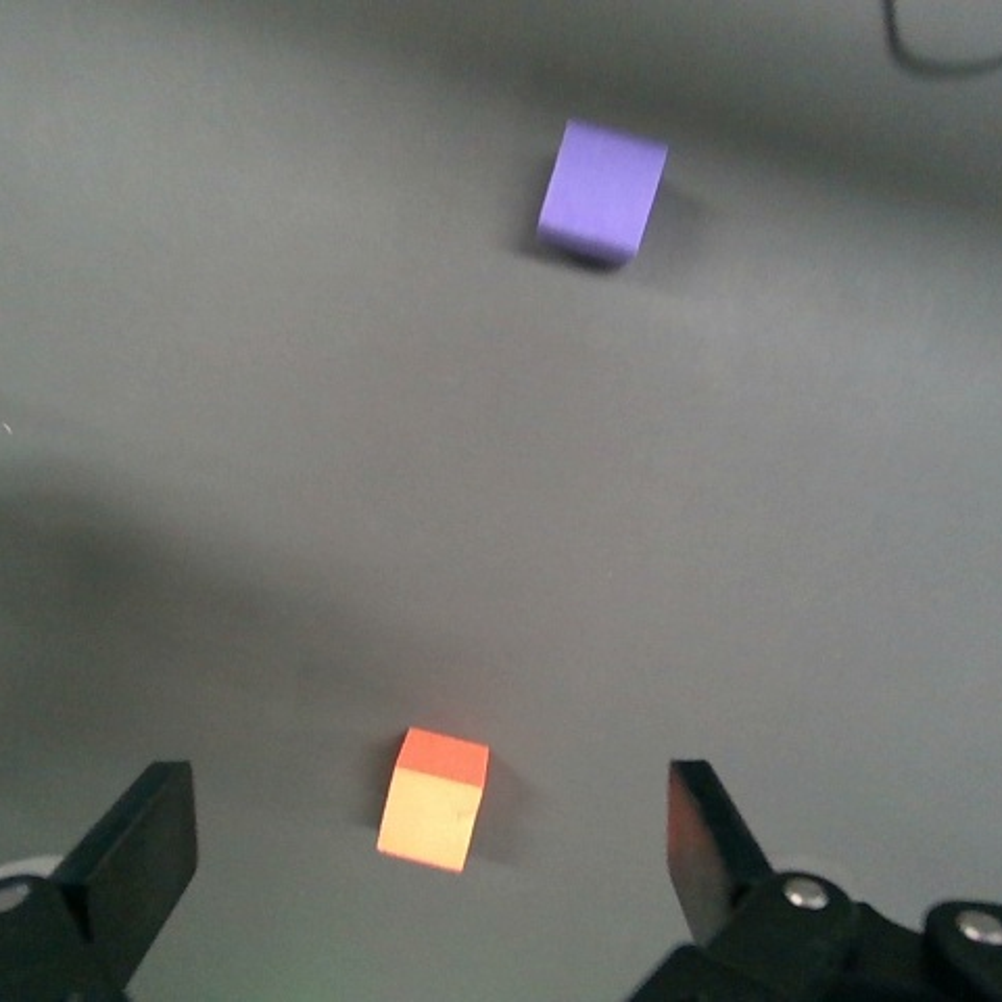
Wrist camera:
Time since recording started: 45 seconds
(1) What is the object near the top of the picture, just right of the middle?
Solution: It is a purple block.
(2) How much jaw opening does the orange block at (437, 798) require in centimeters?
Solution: ~6.2 centimeters
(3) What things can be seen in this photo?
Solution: There is a purple block, an orange block, part of a dark cable-like curve, and two black gripper fingers on a grey surface.
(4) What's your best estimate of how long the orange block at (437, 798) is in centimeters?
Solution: ~8.9 centimeters
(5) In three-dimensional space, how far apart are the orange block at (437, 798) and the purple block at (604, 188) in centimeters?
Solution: ~39.6 centimeters
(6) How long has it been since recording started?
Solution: It has been 45 seconds since recording started.
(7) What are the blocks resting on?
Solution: The blocks are resting on a plain grey surface.
